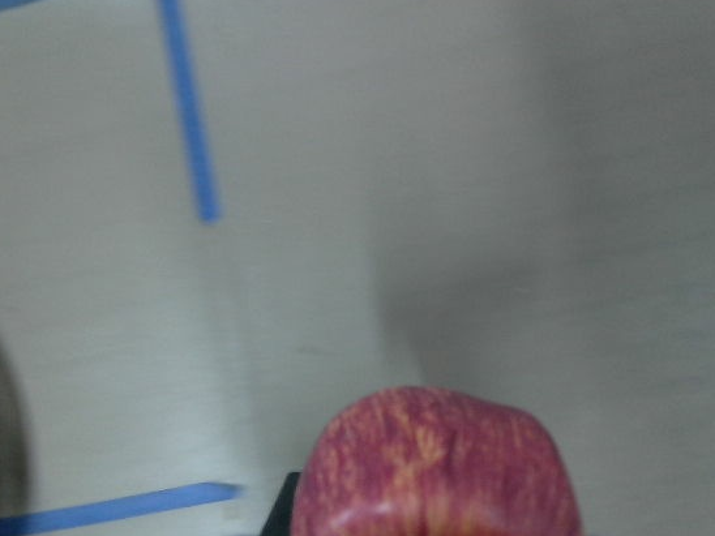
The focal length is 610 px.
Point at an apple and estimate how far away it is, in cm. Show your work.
Position in the image: (436, 511)
Opposite edges: (294, 504), (576, 504)
Apparent size = 576 - 294 = 282 px
Actual size ≈ 5.4 cm
Depth = focal length * actual size / apparent size = 610 * 5.4 / 282 = 11.7 cm
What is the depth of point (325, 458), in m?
0.12
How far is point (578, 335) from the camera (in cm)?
26.6
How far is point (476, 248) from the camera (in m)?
0.27
